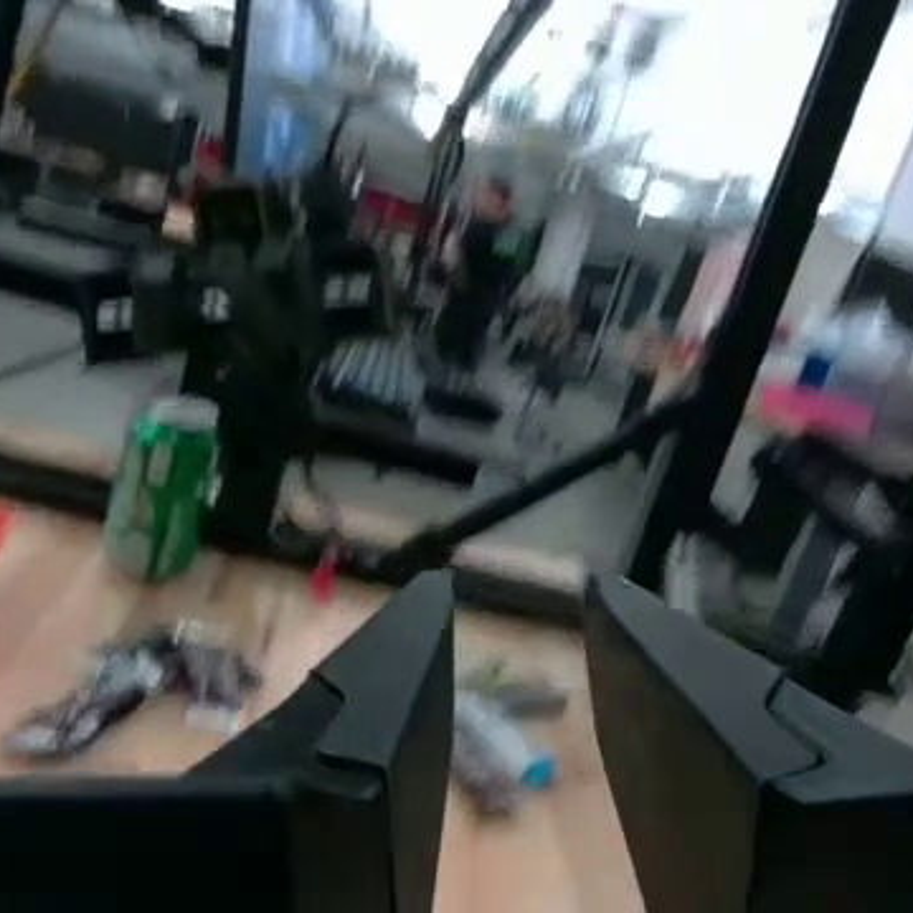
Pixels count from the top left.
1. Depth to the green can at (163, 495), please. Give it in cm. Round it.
56 centimetres
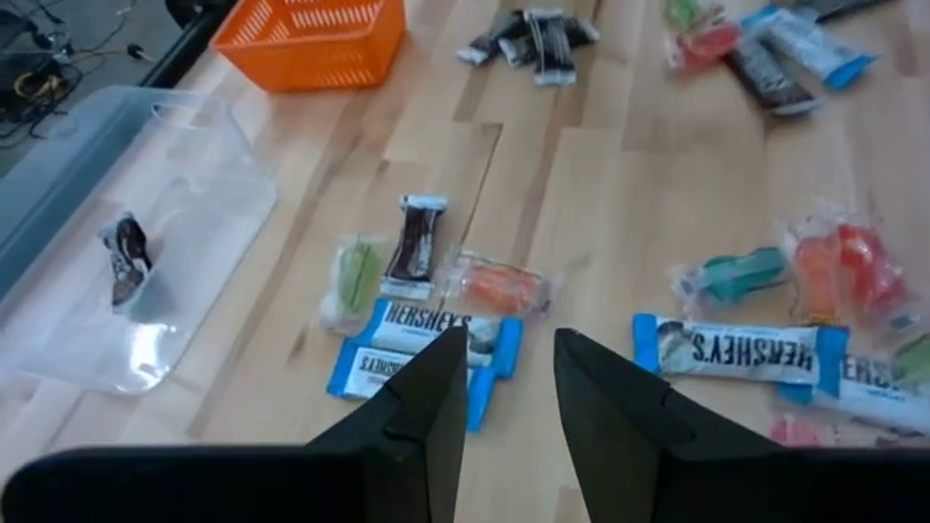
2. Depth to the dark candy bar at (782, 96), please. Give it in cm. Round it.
30 centimetres
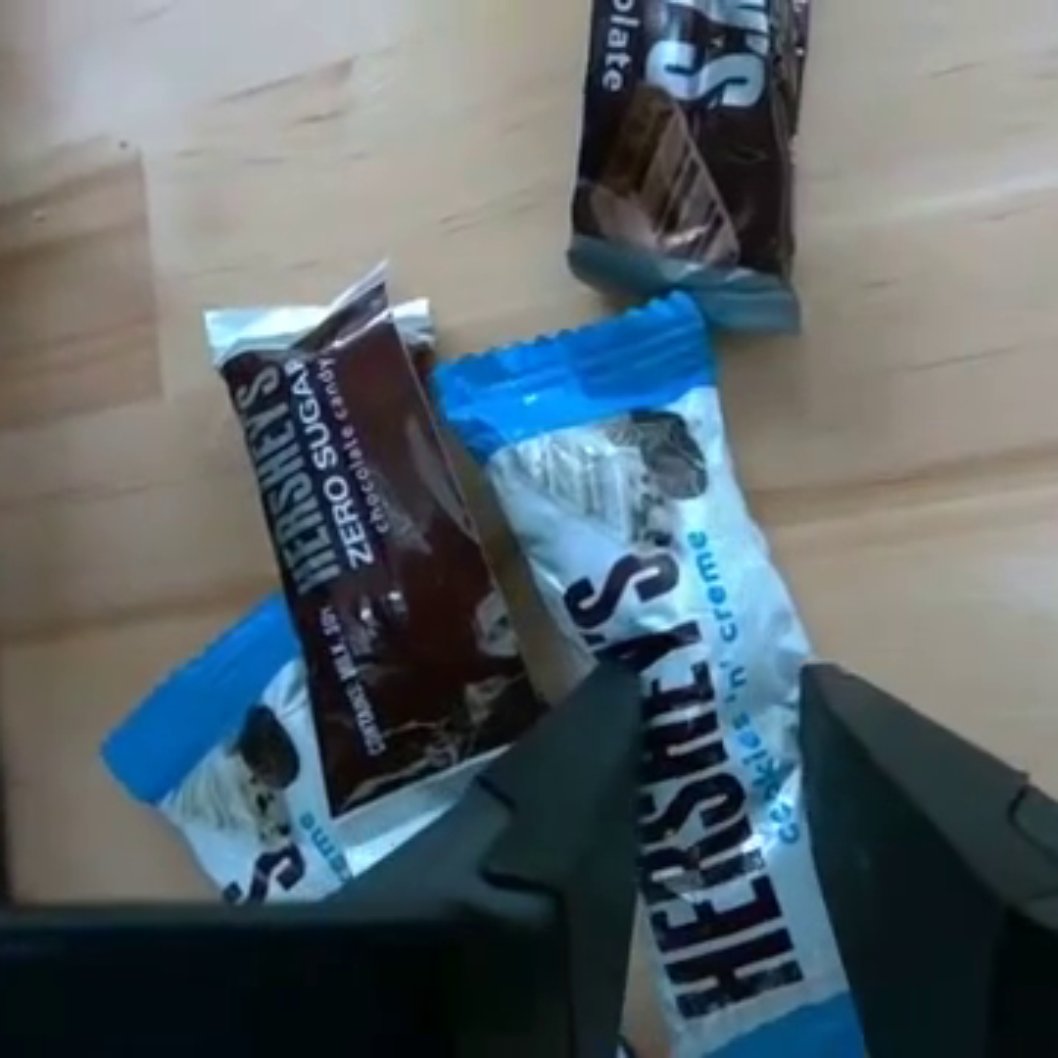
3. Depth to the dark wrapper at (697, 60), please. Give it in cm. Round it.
11 centimetres
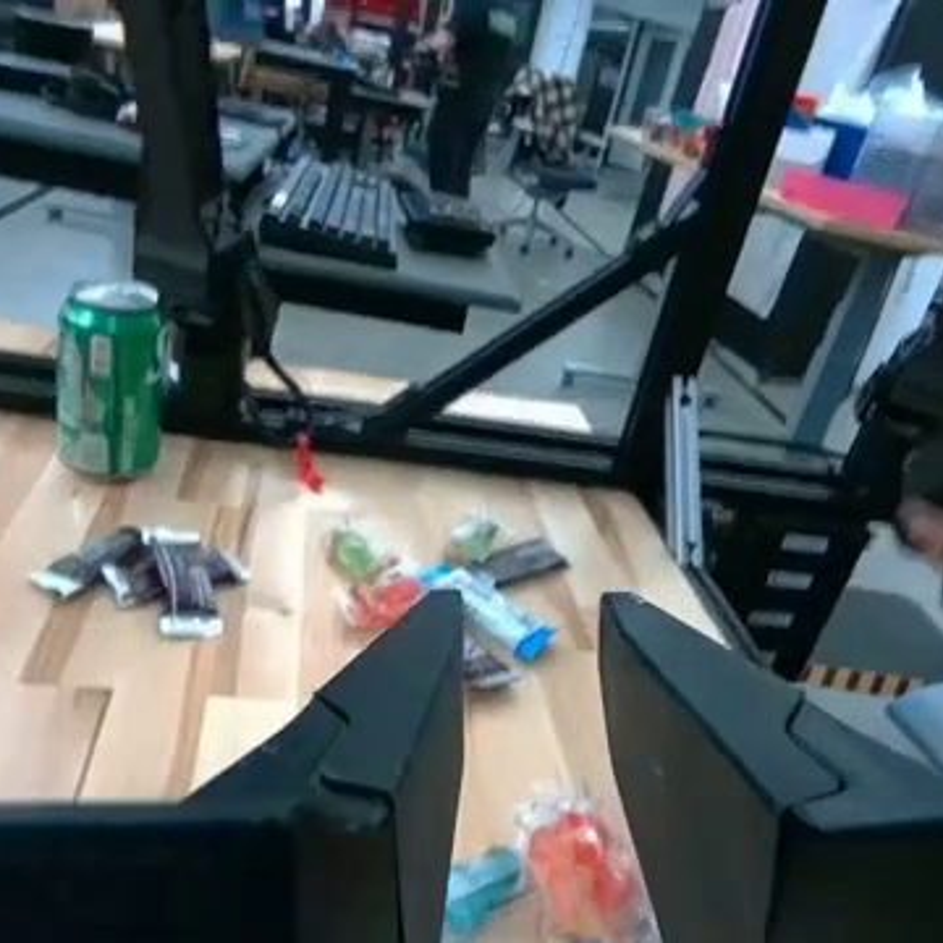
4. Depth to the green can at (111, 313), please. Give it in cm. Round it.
52 centimetres
